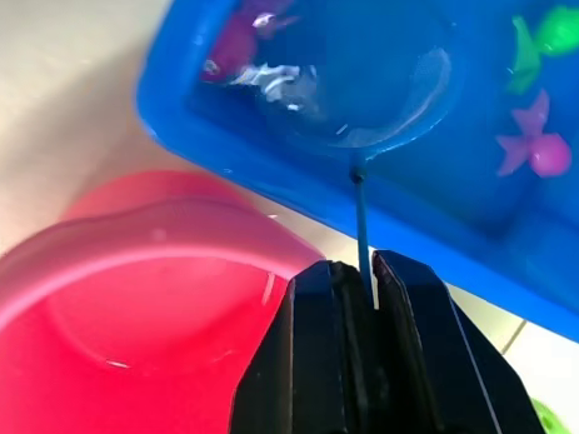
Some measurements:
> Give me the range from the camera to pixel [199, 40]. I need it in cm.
11.2cm.
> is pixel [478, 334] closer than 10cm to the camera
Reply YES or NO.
YES.
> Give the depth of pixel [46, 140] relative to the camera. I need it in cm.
18.9cm.
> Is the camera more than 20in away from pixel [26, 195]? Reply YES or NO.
NO.
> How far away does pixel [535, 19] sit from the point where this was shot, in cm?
20.3cm.
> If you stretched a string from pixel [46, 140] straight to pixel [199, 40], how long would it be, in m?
0.105m.
